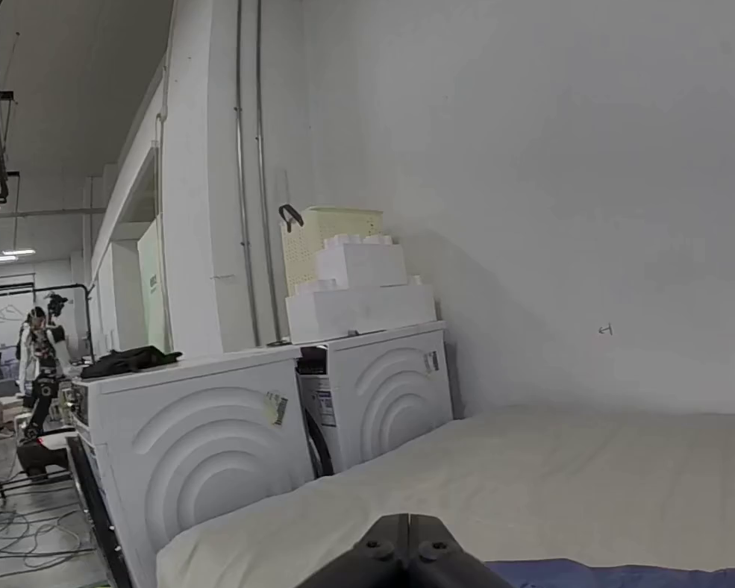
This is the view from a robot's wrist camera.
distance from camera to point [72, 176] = 18.6 ft
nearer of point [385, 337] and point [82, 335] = Point [385, 337]
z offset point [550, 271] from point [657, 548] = 3.1 ft
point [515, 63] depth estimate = 4.6 ft
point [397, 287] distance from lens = 5.0 ft
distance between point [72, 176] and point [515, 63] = 22.6 ft
